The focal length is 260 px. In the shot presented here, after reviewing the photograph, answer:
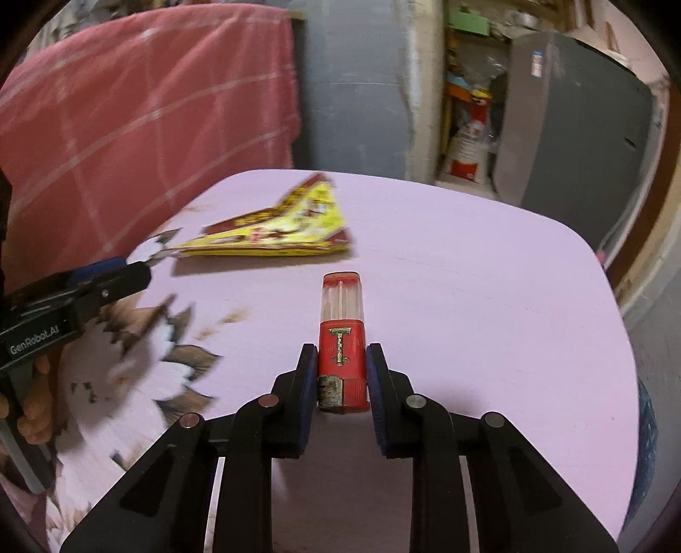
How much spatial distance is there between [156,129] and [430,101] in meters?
0.454

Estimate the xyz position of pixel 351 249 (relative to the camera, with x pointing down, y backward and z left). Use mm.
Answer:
(-24, -181, -9)

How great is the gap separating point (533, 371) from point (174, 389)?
19.6 centimetres

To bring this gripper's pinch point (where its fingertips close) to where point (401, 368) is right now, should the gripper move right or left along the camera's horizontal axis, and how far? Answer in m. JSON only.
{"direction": "right", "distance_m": 0.030}

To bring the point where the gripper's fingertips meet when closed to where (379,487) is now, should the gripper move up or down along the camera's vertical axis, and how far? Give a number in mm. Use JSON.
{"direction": "down", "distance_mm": 47}

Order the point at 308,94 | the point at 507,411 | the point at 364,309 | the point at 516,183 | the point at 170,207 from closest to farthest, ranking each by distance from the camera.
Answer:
the point at 507,411 → the point at 364,309 → the point at 170,207 → the point at 308,94 → the point at 516,183

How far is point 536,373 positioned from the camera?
0.105 m

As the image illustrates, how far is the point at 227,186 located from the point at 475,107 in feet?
4.369

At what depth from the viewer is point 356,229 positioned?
0.645 feet

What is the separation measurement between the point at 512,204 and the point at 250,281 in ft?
3.393

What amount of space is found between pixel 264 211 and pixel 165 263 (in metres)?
0.099

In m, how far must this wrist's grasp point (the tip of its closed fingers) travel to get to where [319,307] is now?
0.033

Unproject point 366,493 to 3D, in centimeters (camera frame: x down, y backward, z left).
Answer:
(8.5, -8.0, -1.2)

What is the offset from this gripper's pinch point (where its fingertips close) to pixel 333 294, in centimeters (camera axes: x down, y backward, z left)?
(-3.1, -0.8, 0.4)

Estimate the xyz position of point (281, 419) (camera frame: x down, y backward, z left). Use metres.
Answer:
(0.041, -0.071, 0.017)

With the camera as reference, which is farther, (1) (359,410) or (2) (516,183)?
(2) (516,183)

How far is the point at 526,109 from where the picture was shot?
1.958 ft

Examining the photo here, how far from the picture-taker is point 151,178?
21.1 cm

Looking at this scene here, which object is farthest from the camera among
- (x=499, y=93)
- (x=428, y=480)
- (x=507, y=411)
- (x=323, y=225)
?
(x=499, y=93)

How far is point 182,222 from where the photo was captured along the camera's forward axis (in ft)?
0.758

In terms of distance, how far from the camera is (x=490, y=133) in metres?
1.012

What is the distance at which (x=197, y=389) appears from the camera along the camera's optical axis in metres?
0.116

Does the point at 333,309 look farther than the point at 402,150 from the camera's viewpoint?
No

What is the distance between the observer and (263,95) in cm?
31.6

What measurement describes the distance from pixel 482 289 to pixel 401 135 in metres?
0.430

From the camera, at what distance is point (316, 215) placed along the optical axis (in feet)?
0.567

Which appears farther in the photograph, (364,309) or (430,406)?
(364,309)
